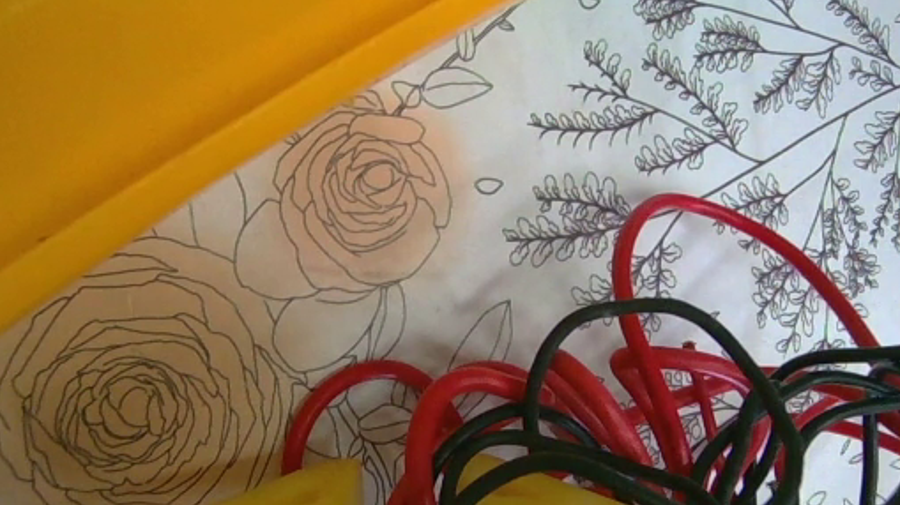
Does the floral-print table cloth seen at (748, 59) appear somewhere other than right of the photo's centre? Answer: No.
The floral-print table cloth seen at (748, 59) sits toward which compass direction, west or east, if this photo was taken with the camera level and looking south? Answer: West.
